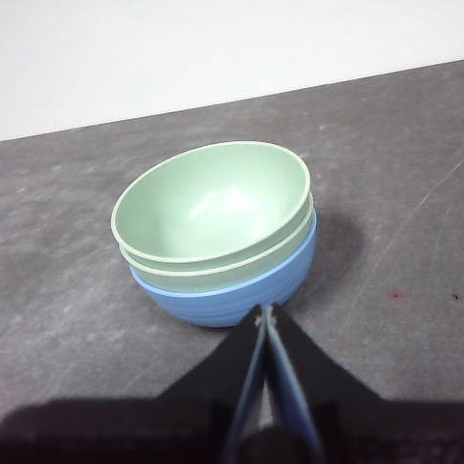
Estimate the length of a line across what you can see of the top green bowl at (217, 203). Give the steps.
True size ≈ 12.6 cm
Edges: (112, 231), (308, 182)
Size in pixels = sqrt((308 - 112)^2 + (231 - 182)^2) = 202 px
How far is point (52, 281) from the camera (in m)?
0.41
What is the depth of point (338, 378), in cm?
8.7
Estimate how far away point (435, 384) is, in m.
0.24
